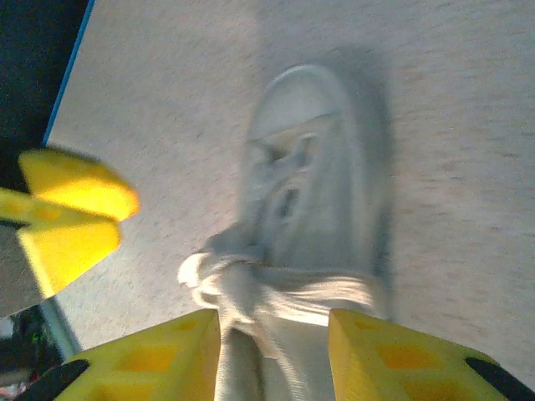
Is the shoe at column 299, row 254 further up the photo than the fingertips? Yes.
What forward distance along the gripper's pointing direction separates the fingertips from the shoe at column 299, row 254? 64 millimeters.
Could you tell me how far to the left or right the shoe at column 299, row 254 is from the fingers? Right 13 millimeters.
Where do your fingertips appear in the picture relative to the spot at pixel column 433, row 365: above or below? Above.
